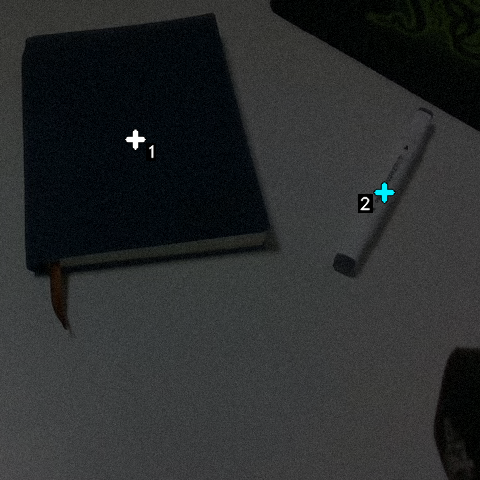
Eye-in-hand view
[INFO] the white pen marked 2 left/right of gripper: Right
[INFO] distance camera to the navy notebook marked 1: 17.2 inches
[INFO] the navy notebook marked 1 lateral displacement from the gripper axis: 0.6 inches to the left
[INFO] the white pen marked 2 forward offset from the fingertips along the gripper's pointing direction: 11.8 inches
